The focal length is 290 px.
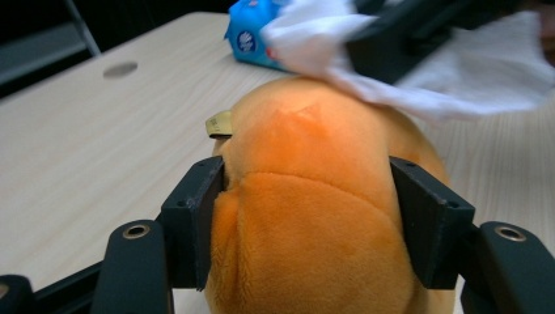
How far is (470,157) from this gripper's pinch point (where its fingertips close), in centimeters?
18.2

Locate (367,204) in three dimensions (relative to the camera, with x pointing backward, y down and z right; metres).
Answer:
(-0.074, 0.012, 0.023)

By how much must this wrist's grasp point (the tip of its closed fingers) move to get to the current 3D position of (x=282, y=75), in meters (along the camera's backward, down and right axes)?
(-0.238, -0.109, -0.004)

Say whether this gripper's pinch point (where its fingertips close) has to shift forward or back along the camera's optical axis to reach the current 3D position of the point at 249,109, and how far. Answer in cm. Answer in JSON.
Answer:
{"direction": "back", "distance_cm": 2.2}

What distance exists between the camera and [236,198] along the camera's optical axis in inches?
3.10

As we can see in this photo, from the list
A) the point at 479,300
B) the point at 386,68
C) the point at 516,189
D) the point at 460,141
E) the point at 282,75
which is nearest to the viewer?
the point at 479,300

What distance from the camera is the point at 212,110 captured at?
0.308 metres

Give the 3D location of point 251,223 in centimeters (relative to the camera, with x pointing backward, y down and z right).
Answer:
(-7.1, 1.6, -0.6)

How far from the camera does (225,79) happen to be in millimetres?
358

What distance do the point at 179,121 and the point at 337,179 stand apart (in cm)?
26.0

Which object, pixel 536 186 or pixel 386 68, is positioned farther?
pixel 536 186

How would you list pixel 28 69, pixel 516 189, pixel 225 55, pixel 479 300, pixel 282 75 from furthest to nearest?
1. pixel 28 69
2. pixel 225 55
3. pixel 282 75
4. pixel 516 189
5. pixel 479 300

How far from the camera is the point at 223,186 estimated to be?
0.091m

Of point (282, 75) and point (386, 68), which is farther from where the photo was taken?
point (282, 75)

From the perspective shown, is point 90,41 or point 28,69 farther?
point 90,41

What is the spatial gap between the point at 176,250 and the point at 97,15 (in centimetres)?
198.6

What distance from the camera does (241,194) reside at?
0.252 ft

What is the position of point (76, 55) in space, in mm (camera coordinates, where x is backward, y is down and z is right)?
(-1696, -613, -1209)

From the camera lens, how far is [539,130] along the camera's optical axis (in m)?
0.240

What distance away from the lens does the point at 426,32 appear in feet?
0.303

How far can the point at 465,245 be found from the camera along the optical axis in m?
0.068

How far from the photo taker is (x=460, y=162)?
22.2 cm

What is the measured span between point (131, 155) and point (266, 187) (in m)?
0.237

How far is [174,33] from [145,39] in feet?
0.166

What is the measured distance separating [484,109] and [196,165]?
0.099 meters

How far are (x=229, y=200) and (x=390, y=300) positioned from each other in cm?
4.9

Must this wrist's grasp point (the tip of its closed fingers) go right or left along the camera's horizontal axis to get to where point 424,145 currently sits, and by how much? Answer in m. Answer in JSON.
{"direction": "right", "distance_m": 0.043}
